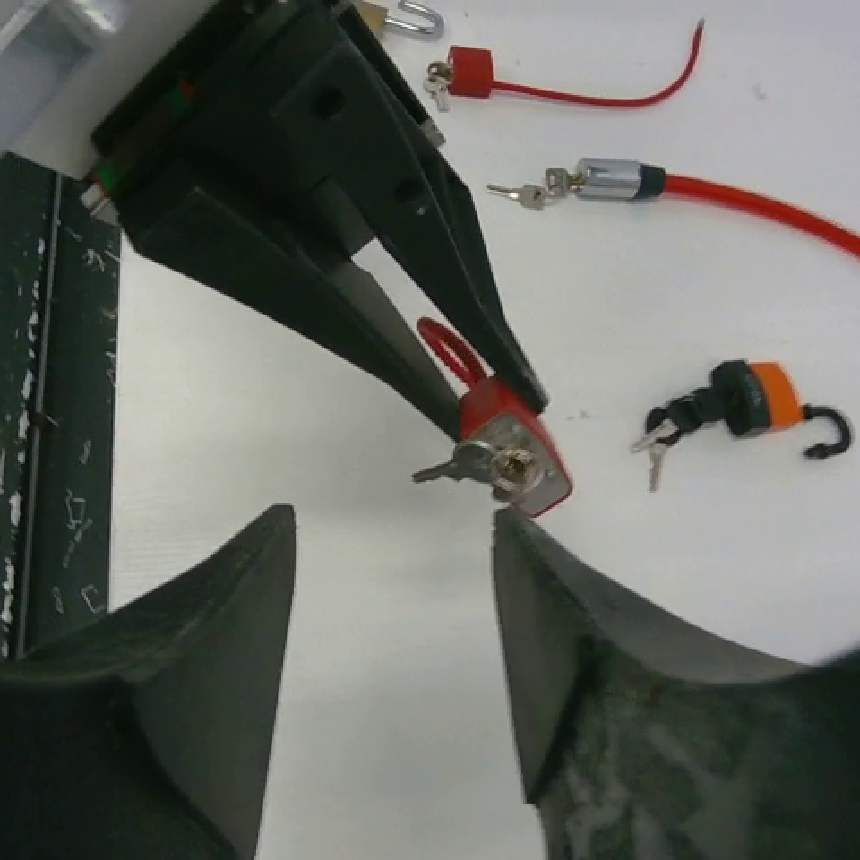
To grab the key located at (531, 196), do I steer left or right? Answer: right
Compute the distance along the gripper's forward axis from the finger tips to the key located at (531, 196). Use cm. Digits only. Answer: 35.1
